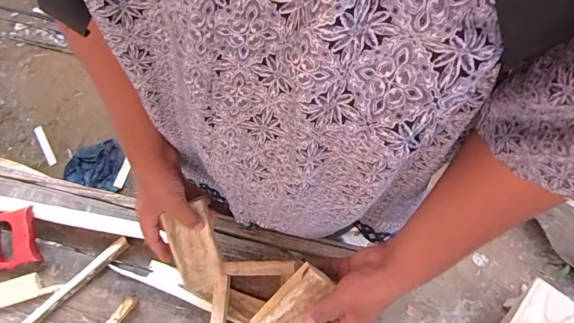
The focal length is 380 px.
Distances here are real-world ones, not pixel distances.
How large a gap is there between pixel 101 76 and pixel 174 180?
5.80 inches

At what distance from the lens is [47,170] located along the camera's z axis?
4.408 ft

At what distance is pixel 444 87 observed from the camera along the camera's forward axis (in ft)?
0.61

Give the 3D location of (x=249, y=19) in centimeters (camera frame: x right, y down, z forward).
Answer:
(-2.1, -7.7, 20.0)

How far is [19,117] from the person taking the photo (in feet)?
4.50

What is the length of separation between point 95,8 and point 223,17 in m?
0.09

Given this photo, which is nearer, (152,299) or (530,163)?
(530,163)

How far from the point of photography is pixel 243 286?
23.17 inches

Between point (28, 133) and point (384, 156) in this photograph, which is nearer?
point (384, 156)

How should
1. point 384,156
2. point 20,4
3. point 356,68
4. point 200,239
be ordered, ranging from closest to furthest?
point 356,68 → point 384,156 → point 200,239 → point 20,4

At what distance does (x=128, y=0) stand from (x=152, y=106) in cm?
12.7

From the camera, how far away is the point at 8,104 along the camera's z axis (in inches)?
54.05

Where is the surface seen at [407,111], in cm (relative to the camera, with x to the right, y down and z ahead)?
(6.2, -2.6, 19.7)

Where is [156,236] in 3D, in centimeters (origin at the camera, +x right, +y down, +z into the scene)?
(-17.9, 10.3, 51.1)

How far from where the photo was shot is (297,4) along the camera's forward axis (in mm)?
191

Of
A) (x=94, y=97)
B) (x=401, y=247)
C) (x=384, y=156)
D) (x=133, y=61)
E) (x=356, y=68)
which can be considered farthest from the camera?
(x=94, y=97)

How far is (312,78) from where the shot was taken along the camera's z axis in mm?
197

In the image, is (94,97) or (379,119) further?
(94,97)

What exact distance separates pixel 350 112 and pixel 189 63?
0.10 meters

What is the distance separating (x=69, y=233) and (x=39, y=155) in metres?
0.94

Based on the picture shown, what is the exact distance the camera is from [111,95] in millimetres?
391

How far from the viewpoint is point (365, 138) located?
0.22 meters

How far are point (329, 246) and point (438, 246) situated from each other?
9.37 inches
